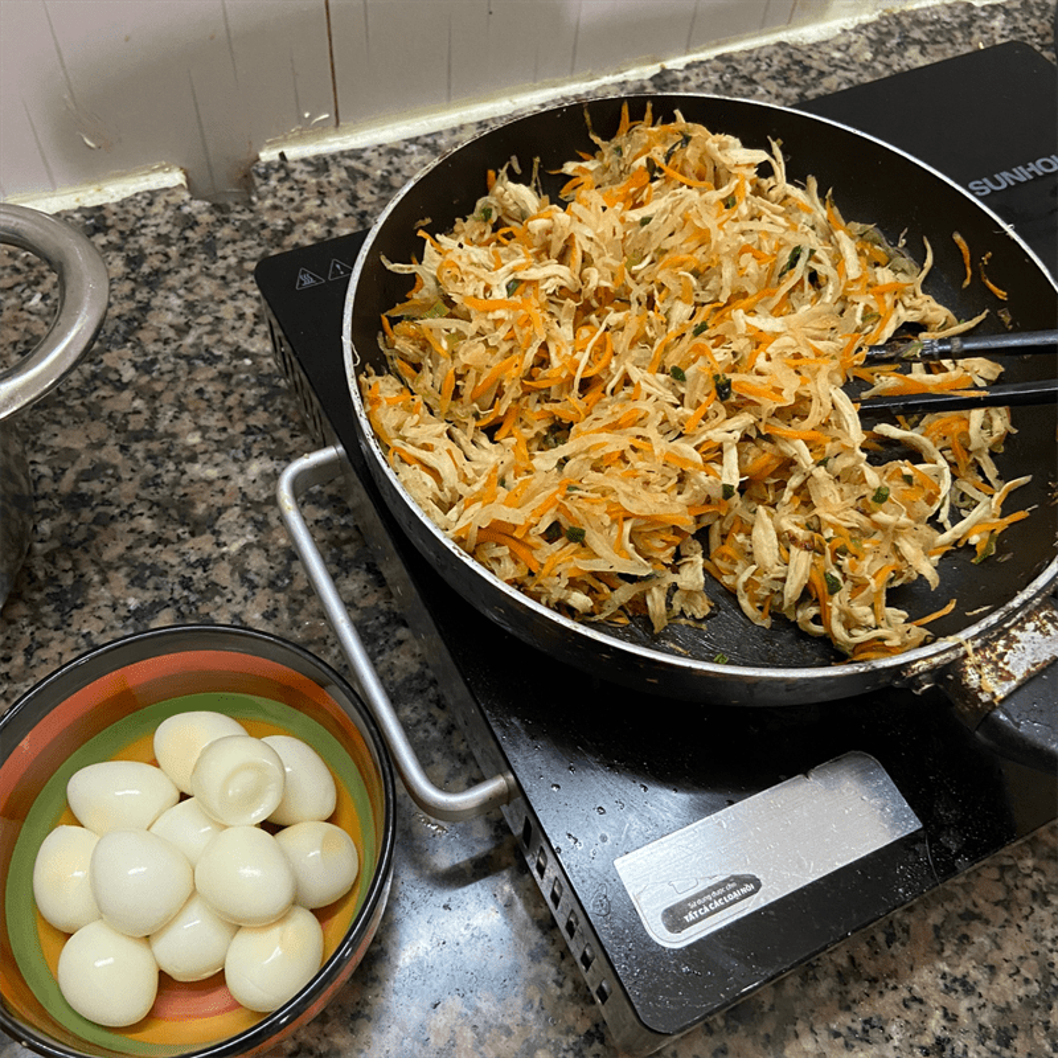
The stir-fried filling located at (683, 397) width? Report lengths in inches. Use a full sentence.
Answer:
The real width of the stir-fried filling located at (683, 397) is roughly 8.7 in.
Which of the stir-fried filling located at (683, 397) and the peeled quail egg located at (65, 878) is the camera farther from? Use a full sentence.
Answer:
Checking the stir-fried filling located at (683, 397) against the peeled quail egg located at (65, 878), the farther from the camera turns out to be the stir-fried filling.
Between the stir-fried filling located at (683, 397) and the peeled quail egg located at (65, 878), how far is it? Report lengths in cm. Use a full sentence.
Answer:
Measured point to point, the peeled quail egg located at (65, 878) and the stir-fried filling located at (683, 397) are 23.7 cm apart.
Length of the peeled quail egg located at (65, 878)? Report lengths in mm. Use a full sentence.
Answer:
The length of the peeled quail egg located at (65, 878) is about 29 mm.
